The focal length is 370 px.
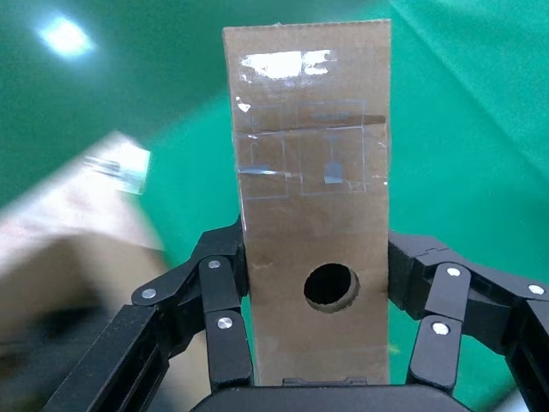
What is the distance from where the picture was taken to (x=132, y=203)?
25.46 inches

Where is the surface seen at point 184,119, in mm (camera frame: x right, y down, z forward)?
(-158, -152, 663)

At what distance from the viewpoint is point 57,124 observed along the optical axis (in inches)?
26.56

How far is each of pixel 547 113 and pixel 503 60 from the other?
115 mm

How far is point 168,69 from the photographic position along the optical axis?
676mm

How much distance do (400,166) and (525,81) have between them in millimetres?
255

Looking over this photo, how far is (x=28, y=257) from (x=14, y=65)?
356mm

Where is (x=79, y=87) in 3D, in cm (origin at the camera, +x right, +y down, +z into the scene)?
(-35.5, -21.6, 68.1)

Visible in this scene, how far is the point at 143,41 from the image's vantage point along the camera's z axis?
2.246 ft

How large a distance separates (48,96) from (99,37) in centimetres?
14.3

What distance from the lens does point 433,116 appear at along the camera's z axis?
62.4 centimetres

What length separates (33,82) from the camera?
0.687 metres

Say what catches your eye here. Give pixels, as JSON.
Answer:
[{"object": "box", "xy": [313, 172]}]

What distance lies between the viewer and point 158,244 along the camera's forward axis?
633 millimetres

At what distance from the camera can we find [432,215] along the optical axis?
599mm
